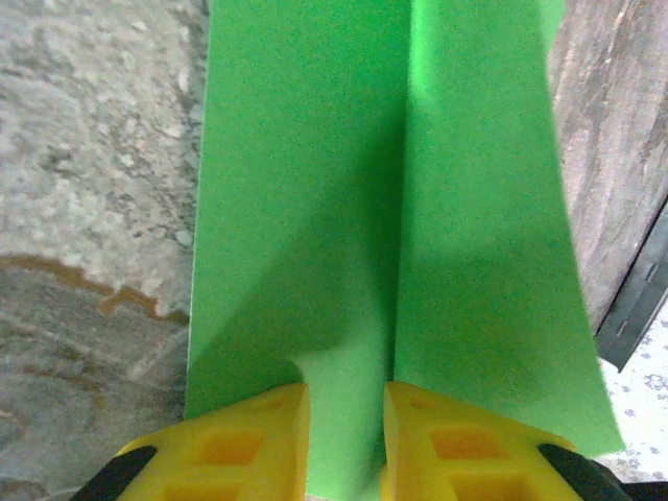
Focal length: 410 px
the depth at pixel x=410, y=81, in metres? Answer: 0.080 metres.
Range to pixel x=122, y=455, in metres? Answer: 0.061 metres.
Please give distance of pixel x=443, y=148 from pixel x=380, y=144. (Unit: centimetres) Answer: 1.7 centimetres.
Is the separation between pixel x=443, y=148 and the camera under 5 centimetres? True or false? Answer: False.
